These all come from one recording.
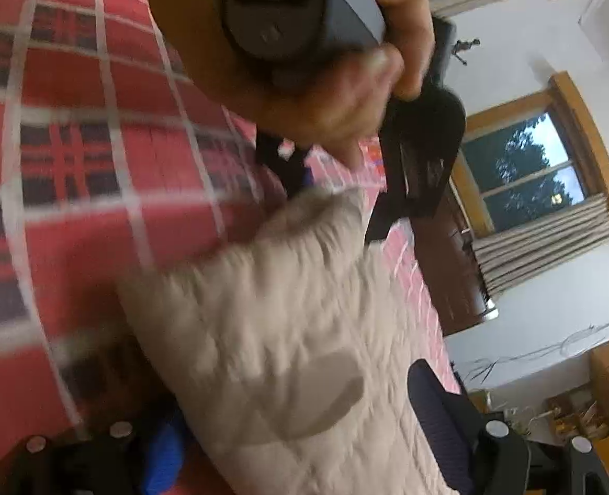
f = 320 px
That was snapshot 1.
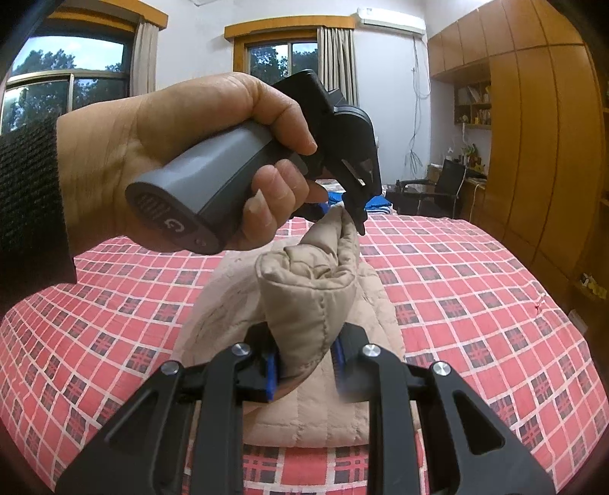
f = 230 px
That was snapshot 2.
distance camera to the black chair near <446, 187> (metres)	1.91
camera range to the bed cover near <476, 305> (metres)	0.29
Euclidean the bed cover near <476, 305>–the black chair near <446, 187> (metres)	2.06
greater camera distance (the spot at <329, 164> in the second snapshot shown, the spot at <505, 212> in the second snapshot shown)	spot at <505, 212> in the second snapshot shown
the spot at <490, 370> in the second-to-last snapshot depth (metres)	2.49
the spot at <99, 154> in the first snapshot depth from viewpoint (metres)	0.11
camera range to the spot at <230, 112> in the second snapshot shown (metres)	0.09
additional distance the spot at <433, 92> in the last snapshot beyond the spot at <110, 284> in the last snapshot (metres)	1.74
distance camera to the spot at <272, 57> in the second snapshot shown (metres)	2.18
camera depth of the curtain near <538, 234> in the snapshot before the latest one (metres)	2.17
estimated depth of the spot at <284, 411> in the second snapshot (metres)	0.16
